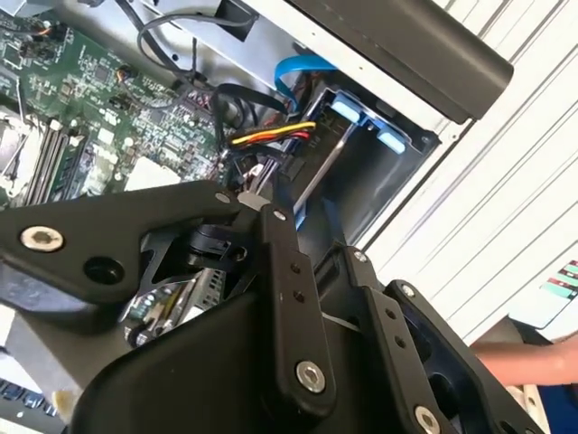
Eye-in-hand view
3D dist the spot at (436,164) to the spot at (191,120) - 22.7 cm.
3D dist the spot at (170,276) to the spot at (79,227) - 3.2 cm.
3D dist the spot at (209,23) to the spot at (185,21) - 1.6 cm.
